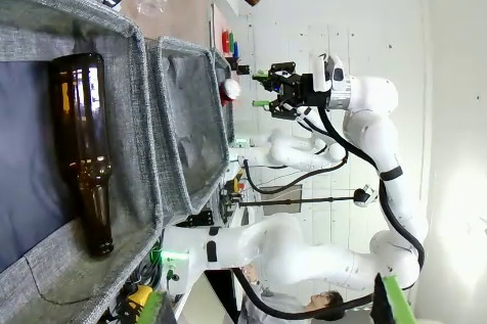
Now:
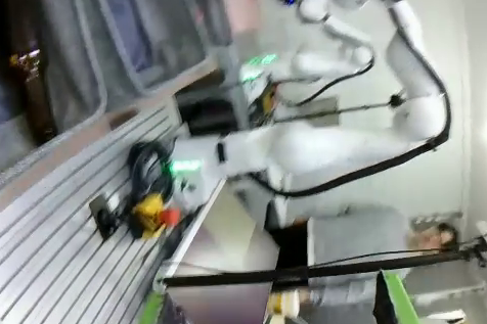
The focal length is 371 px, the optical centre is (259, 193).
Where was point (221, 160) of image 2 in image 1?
[211, 259]
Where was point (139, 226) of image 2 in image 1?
[130, 318]
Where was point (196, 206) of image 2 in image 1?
[177, 295]
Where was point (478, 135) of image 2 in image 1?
[433, 228]
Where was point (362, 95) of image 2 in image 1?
[327, 186]
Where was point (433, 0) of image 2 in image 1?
[403, 97]
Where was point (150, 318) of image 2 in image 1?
on the gripper
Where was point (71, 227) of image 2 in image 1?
hidden
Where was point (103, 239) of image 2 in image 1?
out of view
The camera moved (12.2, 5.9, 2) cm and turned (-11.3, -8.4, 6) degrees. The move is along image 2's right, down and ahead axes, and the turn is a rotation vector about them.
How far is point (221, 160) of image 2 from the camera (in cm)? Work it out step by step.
In image 1: (211, 259)
Lens distortion: small
Corrected for the turn = (211, 259) rotated by (11.3, 8.4, -6) degrees = (269, 187)
Disparity in x = 269 - 221 = 48 px
Pixels from centre = 269 - 259 = 10 px
Depth = (focal length · move right - pixels from centre · move ahead) / disparity = (371 · 12.2 - 10 · 2) / 48 = (4526.2 - 20) / 48 = 4506.2 / 48 = 93.9 cm
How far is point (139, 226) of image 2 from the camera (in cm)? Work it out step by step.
In image 1: (130, 318)
Lens distortion: too large to triangulate
Depth ≈ 76.9 cm
